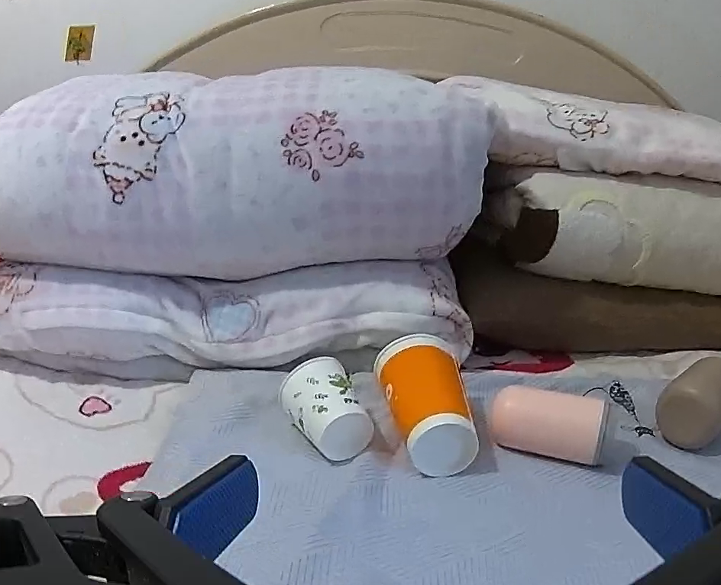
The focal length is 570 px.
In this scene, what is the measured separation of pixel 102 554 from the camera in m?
0.086

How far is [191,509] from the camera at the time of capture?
0.345 ft

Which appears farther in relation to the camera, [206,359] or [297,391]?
[206,359]

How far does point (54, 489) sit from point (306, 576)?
0.858ft

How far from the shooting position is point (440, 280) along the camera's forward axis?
690 mm

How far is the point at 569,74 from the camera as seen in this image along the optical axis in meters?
1.053

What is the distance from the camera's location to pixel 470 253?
84.5 centimetres

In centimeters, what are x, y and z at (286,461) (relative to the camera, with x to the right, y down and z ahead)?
(-6.8, 14.9, 49.1)

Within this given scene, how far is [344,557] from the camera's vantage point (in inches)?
14.64

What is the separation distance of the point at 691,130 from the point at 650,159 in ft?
0.364

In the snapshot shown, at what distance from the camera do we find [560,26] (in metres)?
1.029

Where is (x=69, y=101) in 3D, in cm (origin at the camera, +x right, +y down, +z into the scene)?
(-36.3, -23.6, 60.9)

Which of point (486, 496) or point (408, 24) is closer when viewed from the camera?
point (486, 496)

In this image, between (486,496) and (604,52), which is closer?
(486,496)

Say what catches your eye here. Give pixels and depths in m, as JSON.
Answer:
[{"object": "bed", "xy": [8, 468], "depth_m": 0.455}, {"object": "small white floral paper cup", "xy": [327, 411], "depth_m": 0.482}, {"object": "taupe cup", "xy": [699, 402], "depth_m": 0.473}, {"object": "pink tumbler", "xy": [548, 426], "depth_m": 0.479}, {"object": "orange paper cup", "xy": [427, 404], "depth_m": 0.480}]

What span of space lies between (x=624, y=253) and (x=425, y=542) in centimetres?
50.5

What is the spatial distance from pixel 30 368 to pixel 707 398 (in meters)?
0.777

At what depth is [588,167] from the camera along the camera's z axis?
72.5cm
